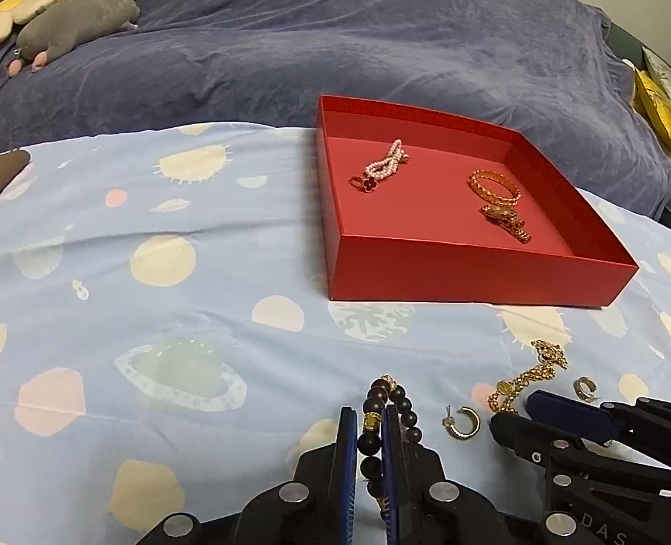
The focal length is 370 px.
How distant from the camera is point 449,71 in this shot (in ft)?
2.626

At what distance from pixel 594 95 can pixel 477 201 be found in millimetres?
1146

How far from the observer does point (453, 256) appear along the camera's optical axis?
0.678 ft

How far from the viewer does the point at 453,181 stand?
365mm

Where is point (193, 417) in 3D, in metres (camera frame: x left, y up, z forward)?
(0.068, -0.065, 0.157)

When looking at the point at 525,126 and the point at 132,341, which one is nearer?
the point at 132,341

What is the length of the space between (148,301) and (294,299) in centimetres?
8.8

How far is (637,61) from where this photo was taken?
1.117 metres

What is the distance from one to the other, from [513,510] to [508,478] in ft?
0.058

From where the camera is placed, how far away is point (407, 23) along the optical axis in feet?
3.155

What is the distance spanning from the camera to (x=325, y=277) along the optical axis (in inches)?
9.35

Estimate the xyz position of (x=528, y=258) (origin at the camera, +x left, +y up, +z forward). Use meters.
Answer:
(-0.119, 0.012, 0.212)

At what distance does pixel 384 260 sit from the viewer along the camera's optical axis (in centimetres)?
20.4

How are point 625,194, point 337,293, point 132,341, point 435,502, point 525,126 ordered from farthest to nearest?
1. point 625,194
2. point 525,126
3. point 337,293
4. point 132,341
5. point 435,502

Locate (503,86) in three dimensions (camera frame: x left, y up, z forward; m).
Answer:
(-0.430, 0.520, 0.853)

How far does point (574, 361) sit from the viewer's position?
0.216m

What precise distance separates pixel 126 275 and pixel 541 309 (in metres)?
0.288

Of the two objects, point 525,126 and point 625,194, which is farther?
point 625,194

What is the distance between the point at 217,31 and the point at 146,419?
107.2cm

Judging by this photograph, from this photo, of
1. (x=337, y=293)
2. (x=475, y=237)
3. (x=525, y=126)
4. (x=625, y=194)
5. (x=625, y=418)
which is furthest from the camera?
(x=625, y=194)

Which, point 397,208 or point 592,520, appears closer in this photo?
point 592,520

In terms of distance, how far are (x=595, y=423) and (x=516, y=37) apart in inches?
53.53

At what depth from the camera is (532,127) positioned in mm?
796
